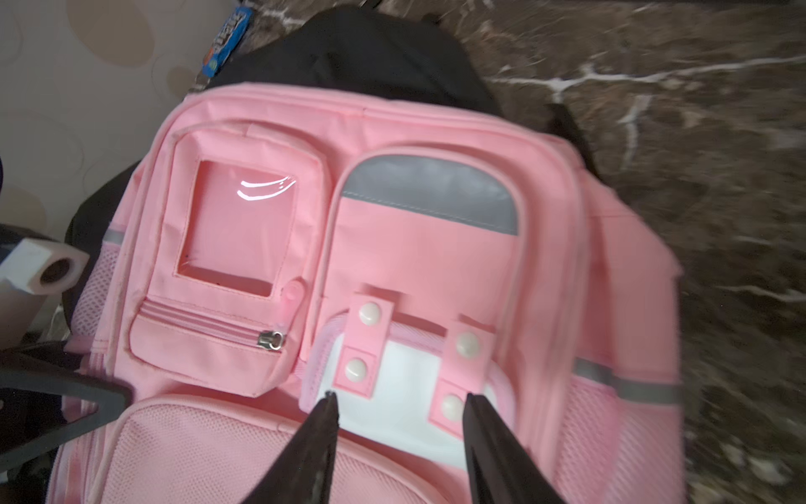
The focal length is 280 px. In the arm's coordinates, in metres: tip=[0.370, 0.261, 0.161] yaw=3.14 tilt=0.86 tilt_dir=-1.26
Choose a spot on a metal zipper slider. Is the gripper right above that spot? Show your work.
Metal zipper slider: pixel (270, 338)
Going straight down, the gripper lands at: (443, 391)
Offset right in the image ≈ -0.103 m
Offset up in the image ≈ 0.027 m
Image right, in the arm's axes = (cos(yaw), sin(yaw)) = (cos(3.14), sin(3.14)) = (-1.000, 0.002)
Image up, in the arm's axes = (-sin(yaw), cos(yaw)) = (-0.002, -1.000)
Move = offset right × image right + offset up × image up = -0.103 × (-1.000, 0.002) + 0.027 × (-0.002, -1.000) = (0.103, -0.027) m
Target = tip + move = (0.370, 0.261) + (0.103, -0.027) = (0.473, 0.234) m
Length of the move = √(0.103² + (-0.027)²) = 0.106 m
Lined up (within 0.02 m)? 0.106 ≥ 0.02, so no
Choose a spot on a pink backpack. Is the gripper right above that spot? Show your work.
Pink backpack: pixel (396, 254)
Going straight down, the gripper lands at: (443, 391)
Offset right in the image ≈ -0.022 m
Offset up in the image ≈ 0.071 m
Image right, in the arm's axes = (cos(yaw), sin(yaw)) = (cos(3.14), sin(3.14)) = (-1.000, 0.002)
Image up, in the arm's axes = (-sin(yaw), cos(yaw)) = (-0.002, -1.000)
Move = offset right × image right + offset up × image up = -0.022 × (-1.000, 0.002) + 0.071 × (-0.002, -1.000) = (0.022, -0.071) m
Target = tip + move = (0.370, 0.261) + (0.022, -0.071) = (0.392, 0.190) m
Length of the move = √(0.022² + (-0.071)²) = 0.074 m
Lined up (within 0.02 m)? 0.074 ≥ 0.02, so no
